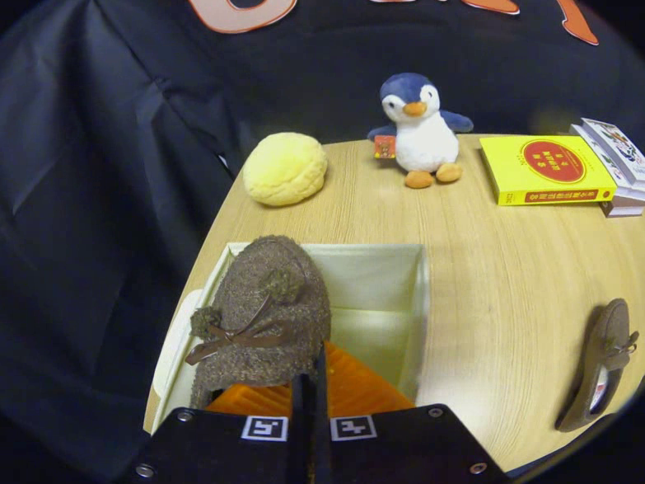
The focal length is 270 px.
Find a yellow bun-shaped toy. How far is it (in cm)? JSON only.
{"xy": [282, 171], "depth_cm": 44.8}
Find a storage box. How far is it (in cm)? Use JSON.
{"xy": [374, 274], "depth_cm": 24.3}
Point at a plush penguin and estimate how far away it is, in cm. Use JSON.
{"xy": [422, 128], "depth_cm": 38.8}
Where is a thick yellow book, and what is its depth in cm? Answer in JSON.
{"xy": [531, 171], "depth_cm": 33.6}
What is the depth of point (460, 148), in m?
0.486
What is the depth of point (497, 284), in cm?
30.2
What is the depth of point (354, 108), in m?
0.616
